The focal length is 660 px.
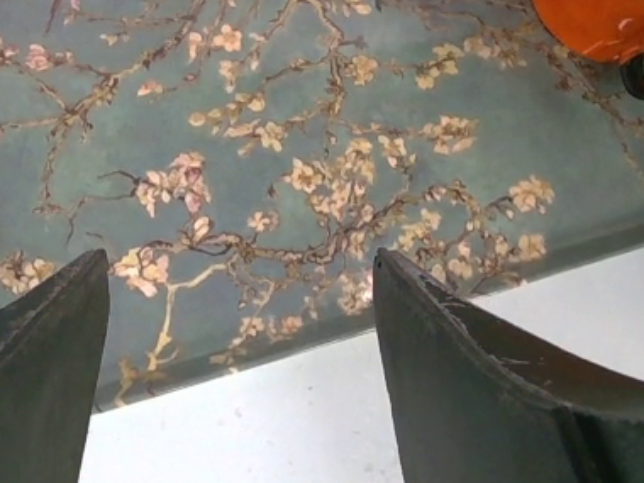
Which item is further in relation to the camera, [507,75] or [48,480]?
[507,75]

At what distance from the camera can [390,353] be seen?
138 mm

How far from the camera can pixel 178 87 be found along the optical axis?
330 millimetres

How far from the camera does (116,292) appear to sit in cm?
30.7

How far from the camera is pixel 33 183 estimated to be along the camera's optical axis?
30.5 cm

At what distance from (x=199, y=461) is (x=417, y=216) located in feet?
0.531

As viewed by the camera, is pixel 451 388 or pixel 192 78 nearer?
pixel 451 388

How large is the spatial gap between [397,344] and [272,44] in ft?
0.826

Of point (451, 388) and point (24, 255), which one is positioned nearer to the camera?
point (451, 388)

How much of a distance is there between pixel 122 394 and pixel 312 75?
186 millimetres

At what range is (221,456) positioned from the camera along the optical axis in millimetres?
310

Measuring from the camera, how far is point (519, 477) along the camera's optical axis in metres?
0.076

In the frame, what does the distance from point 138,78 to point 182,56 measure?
0.086 ft

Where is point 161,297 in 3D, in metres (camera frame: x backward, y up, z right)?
(-0.312, -0.026, -0.076)

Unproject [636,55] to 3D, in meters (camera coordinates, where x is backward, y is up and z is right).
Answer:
(-0.389, 0.107, 0.178)

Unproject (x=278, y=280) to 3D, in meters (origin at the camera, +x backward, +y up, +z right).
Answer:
(-0.328, -0.019, -0.022)

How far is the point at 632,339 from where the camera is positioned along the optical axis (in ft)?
1.230

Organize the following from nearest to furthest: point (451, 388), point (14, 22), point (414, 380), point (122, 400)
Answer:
point (451, 388) < point (414, 380) < point (122, 400) < point (14, 22)

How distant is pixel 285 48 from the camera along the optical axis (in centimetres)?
34.9

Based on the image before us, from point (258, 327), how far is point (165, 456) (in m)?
0.072

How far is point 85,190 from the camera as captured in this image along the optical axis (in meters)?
0.310

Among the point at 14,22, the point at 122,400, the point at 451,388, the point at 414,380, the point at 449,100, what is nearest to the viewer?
the point at 451,388

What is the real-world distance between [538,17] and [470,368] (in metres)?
0.354
